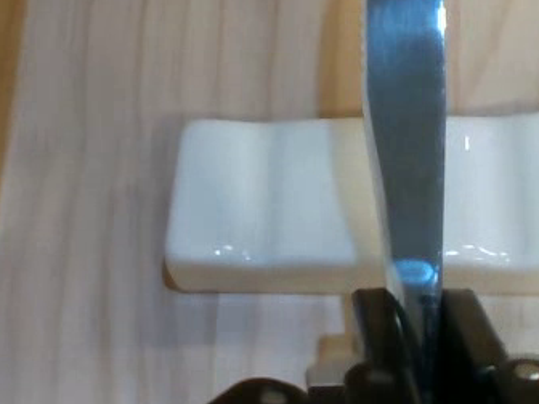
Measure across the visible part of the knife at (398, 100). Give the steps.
True span ~ 1.4 cm
Edge pixels: (366, 100), (445, 100)
Span in the image = 445 - 366 = 79 px
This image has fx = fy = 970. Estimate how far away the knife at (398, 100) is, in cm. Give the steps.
Depth = focal length * true span / span in the image = 970 * 1.4 / 79 = 17.2 cm
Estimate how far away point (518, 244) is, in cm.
23.1
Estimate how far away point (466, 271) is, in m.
0.23
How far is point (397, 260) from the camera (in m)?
0.18
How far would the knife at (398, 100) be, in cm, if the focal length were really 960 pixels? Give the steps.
Depth = focal length * true span / span in the image = 960 * 1.4 / 79 = 17.0 cm
